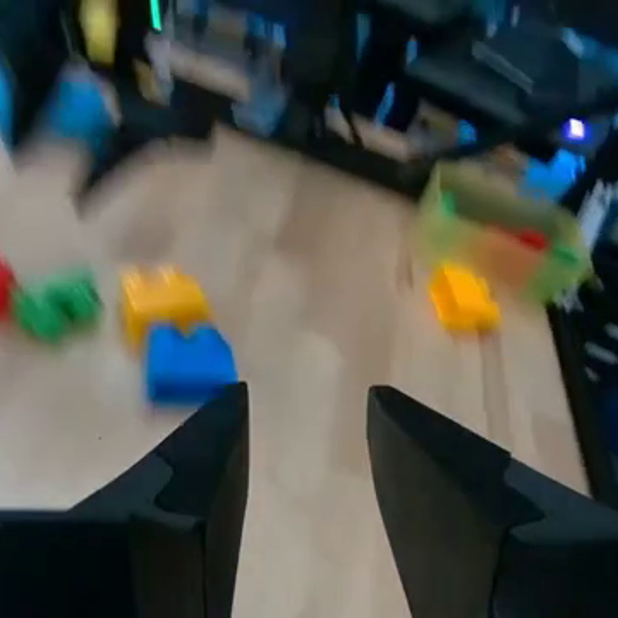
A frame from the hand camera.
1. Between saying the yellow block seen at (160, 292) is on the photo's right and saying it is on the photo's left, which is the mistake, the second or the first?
The first
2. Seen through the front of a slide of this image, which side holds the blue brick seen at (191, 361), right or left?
Left
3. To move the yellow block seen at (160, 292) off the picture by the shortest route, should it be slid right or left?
Left
